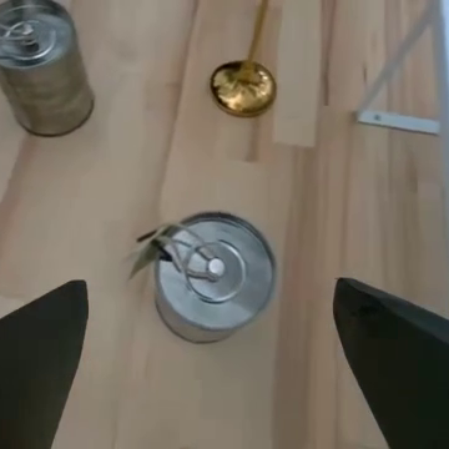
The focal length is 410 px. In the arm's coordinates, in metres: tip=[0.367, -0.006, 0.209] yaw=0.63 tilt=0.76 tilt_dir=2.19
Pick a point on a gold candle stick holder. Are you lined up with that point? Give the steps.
Gold candle stick holder: pixel (243, 86)
Spot straight below the gripper: (184, 362)
Gap right in the picture ≈ 0.058 m
Gap up in the picture ≈ 0.256 m
Picture right, in the arm's axes = (cos(yaw), sin(yaw)) = (cos(0.63), sin(0.63)) = (0.808, 0.589)
Picture up, in the arm's axes = (-sin(yaw), cos(yaw)) = (-0.589, 0.808)
Move = gap right × picture right + gap up × picture up = 0.058 × (0.808, 0.589) + 0.256 × (-0.589, 0.808) = (-0.104, 0.241) m
Goal = tip + move = (0.367, -0.006) + (-0.104, 0.241) = (0.263, 0.235) m
Length of the move = √((-0.104)² + 0.241²) = 0.262 m
Lined up (within 0.02 m)? 0.262 ≥ 0.02, so no
